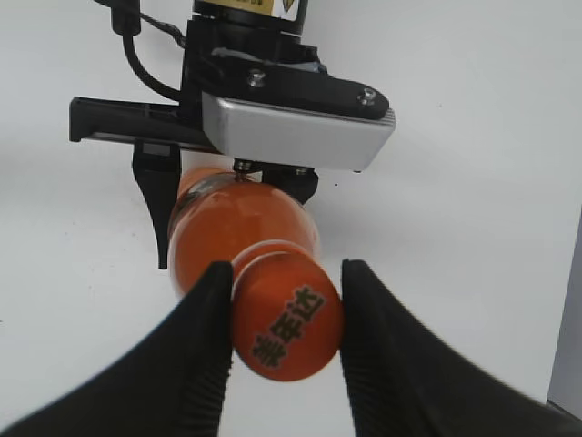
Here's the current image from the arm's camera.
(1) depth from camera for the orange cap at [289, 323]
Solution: 105 millimeters.
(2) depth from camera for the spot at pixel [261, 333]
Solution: 105 millimeters.
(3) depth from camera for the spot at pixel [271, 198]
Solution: 173 millimeters.
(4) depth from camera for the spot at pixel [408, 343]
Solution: 80 millimeters.
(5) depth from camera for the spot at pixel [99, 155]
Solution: 318 millimeters.
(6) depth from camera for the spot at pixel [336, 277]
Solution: 378 millimeters.
